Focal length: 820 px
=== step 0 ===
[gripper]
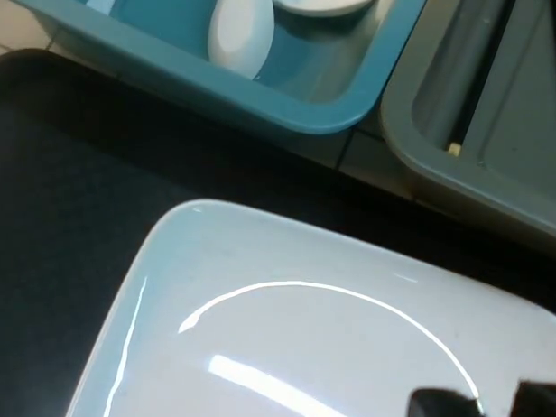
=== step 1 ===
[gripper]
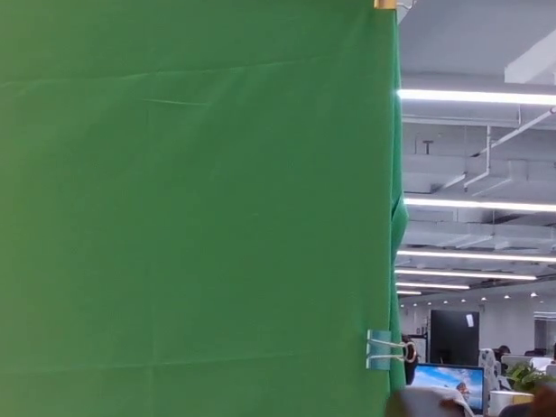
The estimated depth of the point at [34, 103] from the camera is 63.5 cm.
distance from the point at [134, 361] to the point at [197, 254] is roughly 9.6 cm
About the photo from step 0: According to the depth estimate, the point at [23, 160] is 46.0 cm from the camera.
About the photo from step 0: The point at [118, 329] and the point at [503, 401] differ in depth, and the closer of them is the point at [503, 401].
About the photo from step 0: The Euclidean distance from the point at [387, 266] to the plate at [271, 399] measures 9.3 cm.
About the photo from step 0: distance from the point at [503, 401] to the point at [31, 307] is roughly 36.2 cm
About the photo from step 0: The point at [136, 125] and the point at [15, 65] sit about 8.0 cm from each other.
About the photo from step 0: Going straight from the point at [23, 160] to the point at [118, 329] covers 11.9 cm.
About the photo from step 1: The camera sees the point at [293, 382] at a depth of 63.4 cm.
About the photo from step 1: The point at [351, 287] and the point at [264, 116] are 14.9 cm apart.
